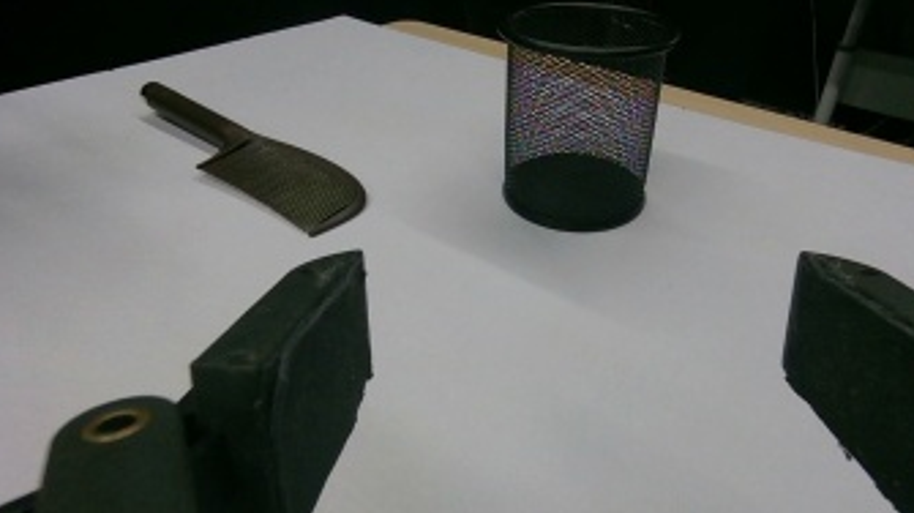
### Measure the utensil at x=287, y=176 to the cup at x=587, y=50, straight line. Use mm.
190

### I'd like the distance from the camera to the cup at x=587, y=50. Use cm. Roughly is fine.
26

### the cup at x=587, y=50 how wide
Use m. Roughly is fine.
0.08

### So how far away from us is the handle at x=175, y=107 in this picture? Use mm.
389

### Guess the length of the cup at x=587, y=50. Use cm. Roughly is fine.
13

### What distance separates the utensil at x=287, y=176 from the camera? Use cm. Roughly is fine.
34

